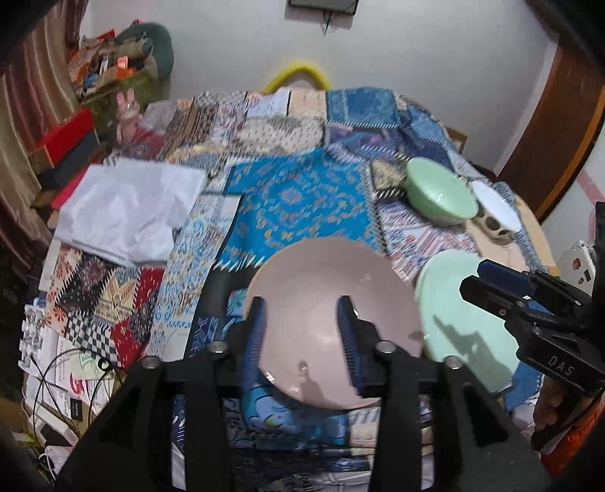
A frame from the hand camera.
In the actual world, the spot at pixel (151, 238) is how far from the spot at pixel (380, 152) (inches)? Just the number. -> 21.5
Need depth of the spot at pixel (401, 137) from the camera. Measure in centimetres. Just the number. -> 61.0
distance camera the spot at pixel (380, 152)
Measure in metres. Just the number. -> 0.472
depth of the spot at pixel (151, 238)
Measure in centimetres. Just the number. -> 43.5
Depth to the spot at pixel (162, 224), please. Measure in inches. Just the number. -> 17.7
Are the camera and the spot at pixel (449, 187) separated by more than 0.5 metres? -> no
